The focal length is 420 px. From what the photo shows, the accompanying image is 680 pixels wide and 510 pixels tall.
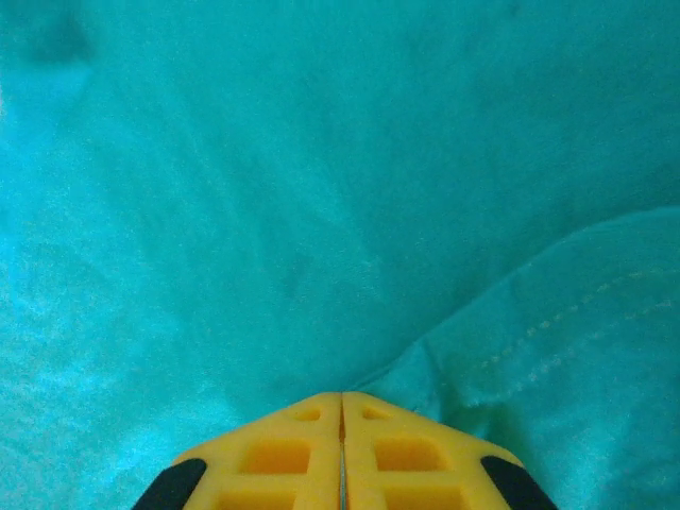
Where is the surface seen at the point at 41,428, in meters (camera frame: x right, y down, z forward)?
(-0.151, 0.089, 0.213)

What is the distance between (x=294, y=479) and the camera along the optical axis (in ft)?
0.193

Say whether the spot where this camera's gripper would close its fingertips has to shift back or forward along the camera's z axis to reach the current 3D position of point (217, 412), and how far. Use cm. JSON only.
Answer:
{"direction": "forward", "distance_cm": 4.1}

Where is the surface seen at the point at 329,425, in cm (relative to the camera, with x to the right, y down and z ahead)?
(-0.1, 3.0, 7.4)

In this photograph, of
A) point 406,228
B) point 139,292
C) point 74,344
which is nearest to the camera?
point 406,228

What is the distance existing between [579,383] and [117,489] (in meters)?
0.197

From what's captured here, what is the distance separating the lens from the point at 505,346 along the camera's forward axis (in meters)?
0.080

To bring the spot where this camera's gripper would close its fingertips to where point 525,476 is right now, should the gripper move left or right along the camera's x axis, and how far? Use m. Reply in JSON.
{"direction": "right", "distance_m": 0.025}

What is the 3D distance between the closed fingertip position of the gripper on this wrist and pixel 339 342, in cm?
1.6

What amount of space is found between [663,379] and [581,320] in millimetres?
15

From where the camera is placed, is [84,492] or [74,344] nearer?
[74,344]

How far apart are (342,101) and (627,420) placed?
0.257ft

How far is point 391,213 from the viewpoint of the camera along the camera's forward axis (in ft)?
0.278

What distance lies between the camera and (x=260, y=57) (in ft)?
0.299

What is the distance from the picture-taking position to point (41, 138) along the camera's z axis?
0.145 m

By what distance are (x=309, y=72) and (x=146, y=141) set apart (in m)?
0.058

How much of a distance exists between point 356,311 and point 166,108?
7.3 centimetres

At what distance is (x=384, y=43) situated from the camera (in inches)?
3.03

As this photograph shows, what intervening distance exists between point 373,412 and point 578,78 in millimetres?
67

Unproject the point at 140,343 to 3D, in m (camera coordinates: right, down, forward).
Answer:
(-0.069, 0.031, 0.147)

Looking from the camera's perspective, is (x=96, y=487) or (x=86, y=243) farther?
(x=96, y=487)

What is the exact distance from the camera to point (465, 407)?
0.288ft

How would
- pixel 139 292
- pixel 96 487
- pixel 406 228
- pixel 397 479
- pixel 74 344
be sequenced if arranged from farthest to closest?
pixel 96 487, pixel 74 344, pixel 139 292, pixel 406 228, pixel 397 479

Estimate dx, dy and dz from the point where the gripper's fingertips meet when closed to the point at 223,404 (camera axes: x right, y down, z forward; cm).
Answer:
(-3.6, 1.1, 3.8)

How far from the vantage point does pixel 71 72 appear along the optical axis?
127mm

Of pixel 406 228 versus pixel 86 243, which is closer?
pixel 406 228

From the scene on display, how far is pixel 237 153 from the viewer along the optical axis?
102 millimetres
